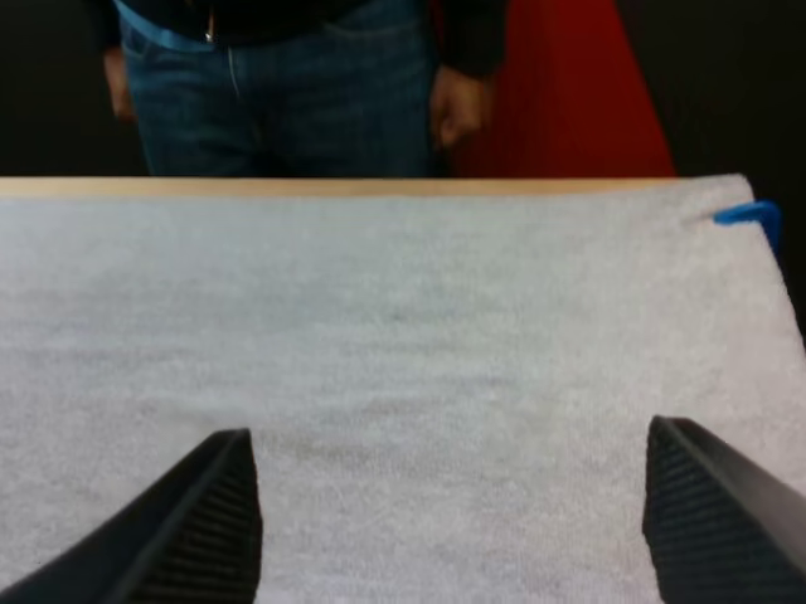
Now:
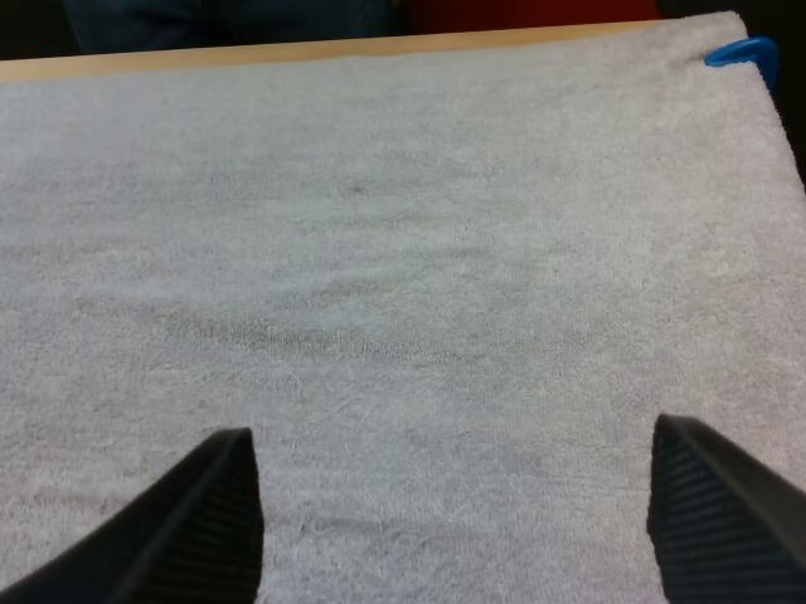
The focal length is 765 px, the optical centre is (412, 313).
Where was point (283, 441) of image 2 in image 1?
[324, 548]
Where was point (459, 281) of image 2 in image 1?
[487, 408]
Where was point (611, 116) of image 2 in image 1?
[628, 265]
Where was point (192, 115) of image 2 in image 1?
[250, 240]
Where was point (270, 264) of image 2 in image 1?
[316, 381]
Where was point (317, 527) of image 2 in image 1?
out of view
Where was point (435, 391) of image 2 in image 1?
[463, 511]
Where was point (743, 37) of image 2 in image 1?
[749, 199]
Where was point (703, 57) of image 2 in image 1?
[712, 216]
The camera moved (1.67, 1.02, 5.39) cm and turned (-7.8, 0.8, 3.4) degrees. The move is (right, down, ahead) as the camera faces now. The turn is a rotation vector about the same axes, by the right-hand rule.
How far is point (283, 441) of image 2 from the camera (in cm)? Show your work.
Match in image 1: (324, 548)
Lens distortion: small
Corrected for the turn = (324, 548) rotated by (7.8, -0.8, -3.4) degrees = (327, 443)
Parallax in x = 327 − 283 = 44 px
Pixels from centre = 327 − 412 = -85 px
Depth = (focal length × move right − pixels from centre × move ahead) / parallax = (765 × 1.67 − (-85) × 5.39) / 44 = (1277.55 − (-458.15)) / 44 = 1735.7 / 44 = 39.4 cm
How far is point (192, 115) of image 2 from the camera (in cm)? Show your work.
Match in image 1: (250, 240)
Lens distortion: small
Corrected for the turn = (250, 240) rotated by (7.8, -0.8, -3.4) degrees = (228, 143)
Parallax in x = 228 − 192 = 36 px
Pixels from centre = 228 − 412 = -184 px
Depth = (focal length × move right − pixels from centre × move ahead) / parallax = (765 × 1.67 − (-184) × 5.39) / 36 = (1277.55 − (-991.76)) / 36 = 2269.31 / 36 = 63.0 cm
